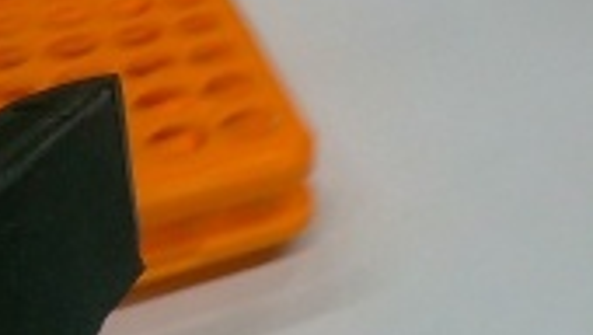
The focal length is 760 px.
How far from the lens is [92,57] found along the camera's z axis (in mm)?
278

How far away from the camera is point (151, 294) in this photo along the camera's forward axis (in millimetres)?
257

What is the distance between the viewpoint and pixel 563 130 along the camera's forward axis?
313 millimetres

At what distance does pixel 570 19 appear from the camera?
38.7cm

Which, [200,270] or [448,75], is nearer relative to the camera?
[200,270]

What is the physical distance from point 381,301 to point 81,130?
17.9cm

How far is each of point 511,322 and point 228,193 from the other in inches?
3.81

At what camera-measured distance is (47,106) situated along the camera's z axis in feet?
0.278

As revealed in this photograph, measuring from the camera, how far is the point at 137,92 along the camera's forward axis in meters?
0.262

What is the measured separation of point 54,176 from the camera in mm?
80

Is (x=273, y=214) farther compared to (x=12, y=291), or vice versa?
(x=273, y=214)

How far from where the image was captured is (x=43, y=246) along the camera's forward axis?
3.10 inches

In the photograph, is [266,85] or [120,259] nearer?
[120,259]

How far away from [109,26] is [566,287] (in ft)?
0.625

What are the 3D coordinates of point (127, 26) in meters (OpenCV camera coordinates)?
(-0.062, -0.053, 0.295)

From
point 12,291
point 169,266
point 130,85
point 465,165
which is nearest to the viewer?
point 12,291

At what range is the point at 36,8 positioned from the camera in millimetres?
309

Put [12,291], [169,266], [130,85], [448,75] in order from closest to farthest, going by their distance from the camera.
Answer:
[12,291] → [169,266] → [130,85] → [448,75]

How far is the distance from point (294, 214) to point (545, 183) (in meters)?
0.104

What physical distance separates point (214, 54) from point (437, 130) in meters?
0.098

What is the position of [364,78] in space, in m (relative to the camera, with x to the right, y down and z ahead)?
(0.032, -0.041, 0.347)

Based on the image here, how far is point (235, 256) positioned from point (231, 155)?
0.149 ft

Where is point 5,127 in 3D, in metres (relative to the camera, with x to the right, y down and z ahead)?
(-0.029, -0.004, 0.082)
